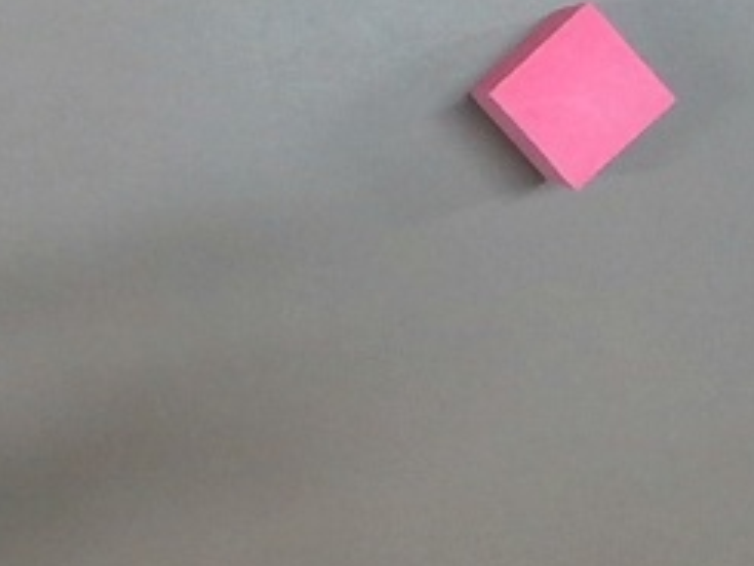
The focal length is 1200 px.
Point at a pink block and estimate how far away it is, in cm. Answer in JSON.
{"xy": [570, 93], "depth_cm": 52.8}
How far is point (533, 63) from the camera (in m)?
0.53
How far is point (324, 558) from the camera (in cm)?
61.6
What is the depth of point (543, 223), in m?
0.59
